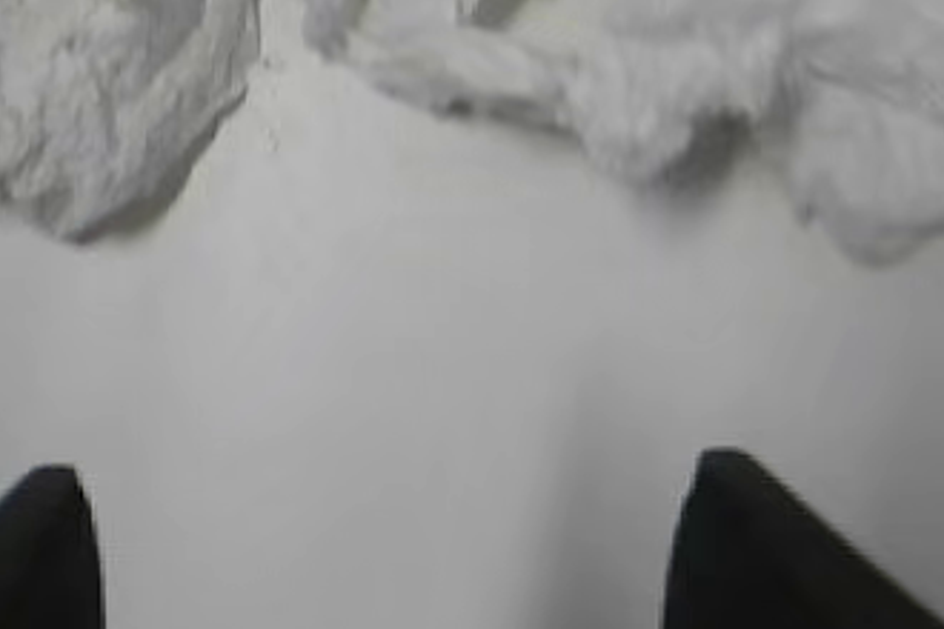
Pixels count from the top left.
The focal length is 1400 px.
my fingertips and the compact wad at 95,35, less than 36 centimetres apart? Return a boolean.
True
